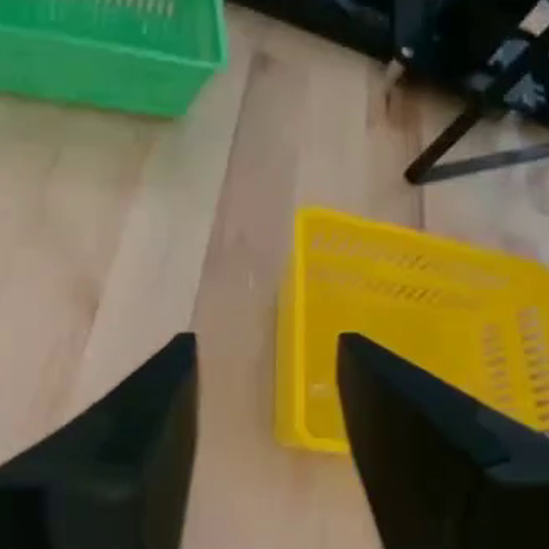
Would the yellow basket at pixel [457, 303] be right of centre in a horizontally flipped copy of this image?
=> no
Which side should I shove the yellow basket at pixel [457, 303] from, right or left, so it slides out of the frame across the more distant side edge?
=> right
